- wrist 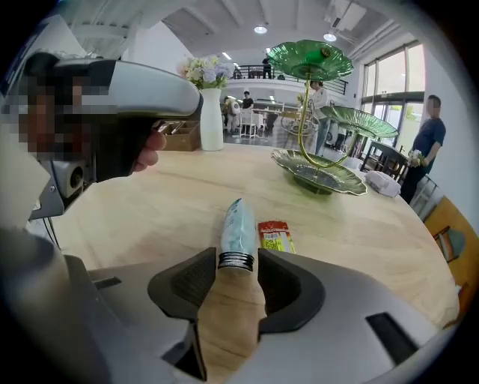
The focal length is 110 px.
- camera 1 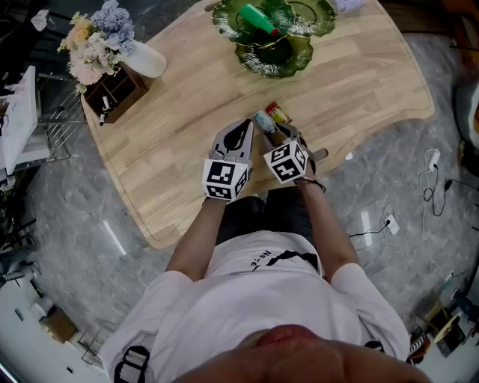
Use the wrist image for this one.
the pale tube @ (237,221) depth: 11.4 cm
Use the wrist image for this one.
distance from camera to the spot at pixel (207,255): 8.3 cm
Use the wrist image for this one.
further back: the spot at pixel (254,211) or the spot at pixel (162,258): the spot at pixel (254,211)
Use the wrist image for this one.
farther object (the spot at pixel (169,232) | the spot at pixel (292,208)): the spot at pixel (292,208)
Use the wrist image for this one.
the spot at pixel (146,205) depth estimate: 17.0 cm
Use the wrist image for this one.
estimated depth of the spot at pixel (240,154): 42.1 cm
